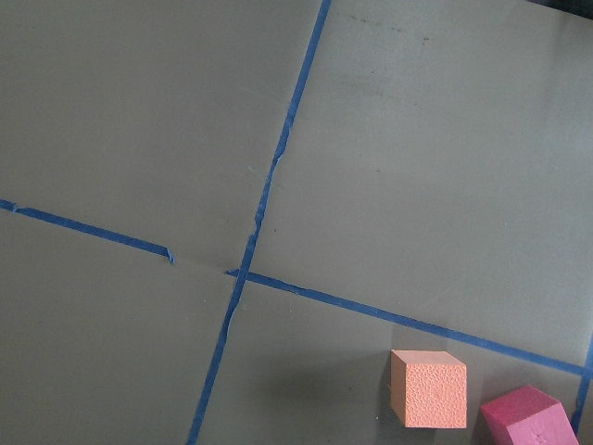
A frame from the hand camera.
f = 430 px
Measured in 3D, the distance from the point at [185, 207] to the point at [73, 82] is 20 cm.
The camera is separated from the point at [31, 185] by 48 cm.
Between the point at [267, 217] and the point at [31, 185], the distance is 27 cm.
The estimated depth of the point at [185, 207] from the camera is 48 cm.
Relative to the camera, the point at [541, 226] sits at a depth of 48 cm.
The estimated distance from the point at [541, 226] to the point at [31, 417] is 60 cm.
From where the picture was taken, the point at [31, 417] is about 46 cm away.
